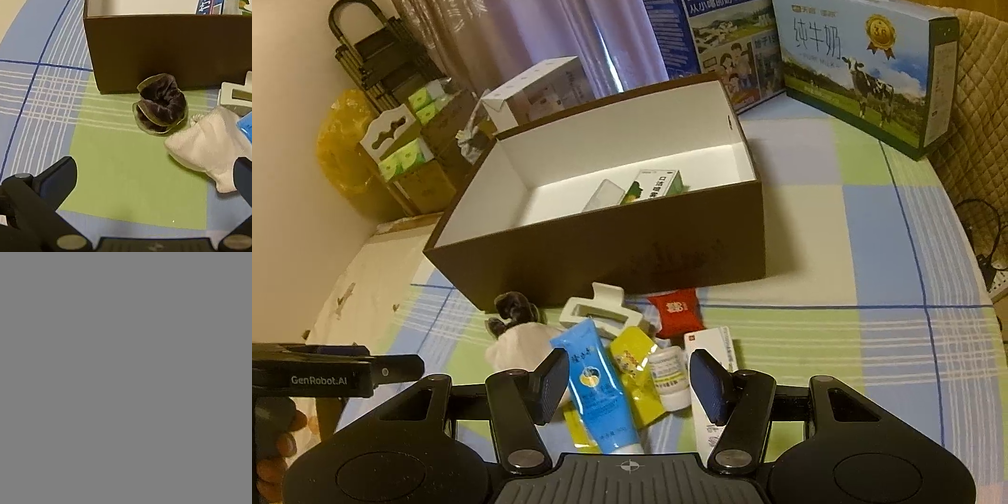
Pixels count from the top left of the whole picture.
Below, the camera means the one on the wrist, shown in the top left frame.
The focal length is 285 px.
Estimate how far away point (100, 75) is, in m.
0.306
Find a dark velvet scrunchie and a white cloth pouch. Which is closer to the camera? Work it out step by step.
Dark velvet scrunchie: pixel (161, 109), depth ≈ 29.2 cm
White cloth pouch: pixel (209, 144), depth ≈ 25.1 cm
Depths: 25.1 < 29.2
Closer: white cloth pouch
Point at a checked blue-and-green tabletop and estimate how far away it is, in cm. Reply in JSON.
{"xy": [29, 94], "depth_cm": 33.0}
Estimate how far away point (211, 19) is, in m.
0.248
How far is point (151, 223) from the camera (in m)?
0.260
